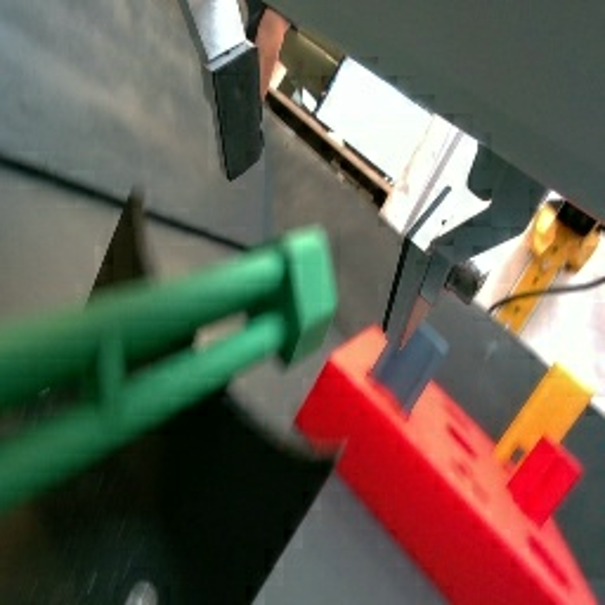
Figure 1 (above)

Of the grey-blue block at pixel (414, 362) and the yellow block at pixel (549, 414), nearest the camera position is the grey-blue block.
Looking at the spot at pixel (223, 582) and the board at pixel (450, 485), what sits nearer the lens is the spot at pixel (223, 582).
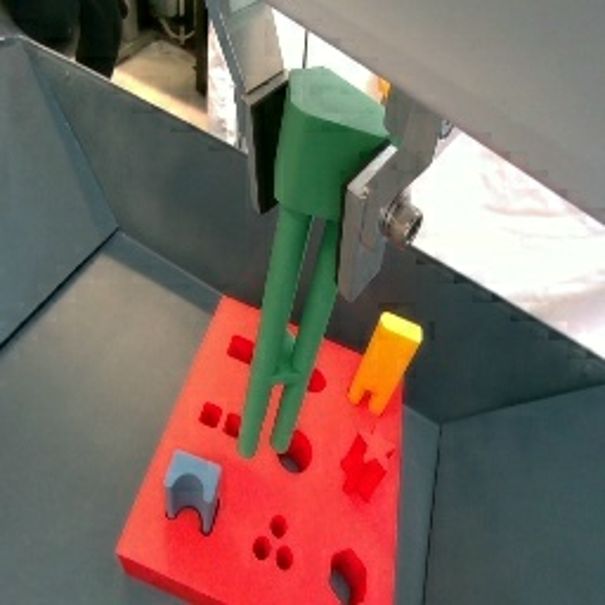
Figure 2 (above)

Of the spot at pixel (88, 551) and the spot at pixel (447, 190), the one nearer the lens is the spot at pixel (88, 551).
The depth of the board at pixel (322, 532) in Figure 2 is 33 cm.
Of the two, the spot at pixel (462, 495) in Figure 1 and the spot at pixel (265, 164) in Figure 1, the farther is the spot at pixel (265, 164) in Figure 1.
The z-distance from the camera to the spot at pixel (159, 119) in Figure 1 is 41 cm.
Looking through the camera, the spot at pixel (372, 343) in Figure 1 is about 39 cm away.
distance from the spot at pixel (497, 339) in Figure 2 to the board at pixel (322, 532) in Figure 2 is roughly 25 cm
